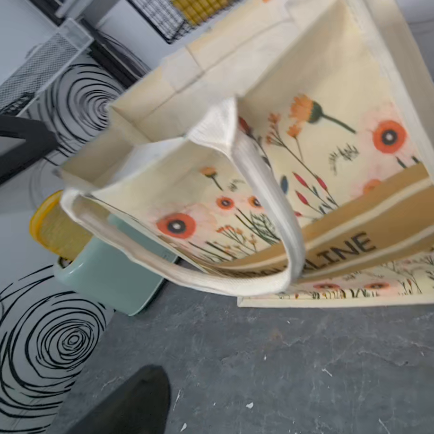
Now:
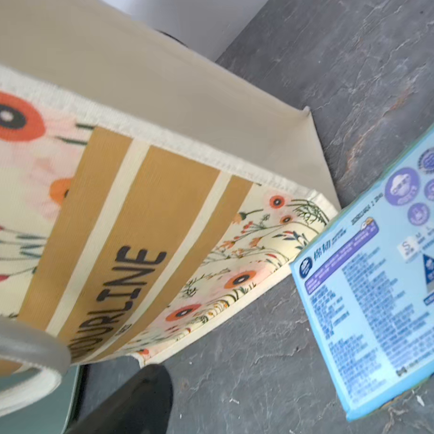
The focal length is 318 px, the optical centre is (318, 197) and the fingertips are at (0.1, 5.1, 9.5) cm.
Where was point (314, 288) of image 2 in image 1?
out of view
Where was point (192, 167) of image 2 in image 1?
out of view
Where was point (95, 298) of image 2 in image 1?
[318, 253]
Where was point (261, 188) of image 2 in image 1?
out of view
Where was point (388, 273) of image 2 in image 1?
out of view
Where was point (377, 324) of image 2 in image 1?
out of view
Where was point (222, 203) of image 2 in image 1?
[430, 236]
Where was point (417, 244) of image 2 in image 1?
out of view
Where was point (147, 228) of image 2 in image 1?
[383, 228]
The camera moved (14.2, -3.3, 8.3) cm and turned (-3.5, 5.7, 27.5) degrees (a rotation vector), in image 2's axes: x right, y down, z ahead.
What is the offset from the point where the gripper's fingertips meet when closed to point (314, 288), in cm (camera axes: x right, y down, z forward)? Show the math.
In image 1: out of view, so can't triangulate
Depth ≈ 20.3 cm
Right of the camera ≈ -0.3 cm
Down from the camera ≈ 5.4 cm
From the fingertips = (right, down, depth) − fingertips = (-0.3, 5.4, 20.3) − (0.1, 5.1, 9.5) = (-0.4, 0.3, 10.8) cm
Is that point where the fingertips would close? no
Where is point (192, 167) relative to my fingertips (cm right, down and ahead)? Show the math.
In image 1: out of view, so can't triangulate
Depth ≈ 19.5 cm
Right of the camera = (x − centre x) × depth / focal length = (192 − 318) × 19.5 / 318 = -7.7 cm
Down from the camera = (y − centre y) × depth / focal length = (167 − 197) × 19.5 / 318 = -1.8 cm
From the fingertips = (right, down, depth) − fingertips = (-7.7, -1.8, 19.5) − (0.1, 5.1, 9.5) = (-7.8, -6.9, 10.0) cm
Is that point where the fingertips would close? no
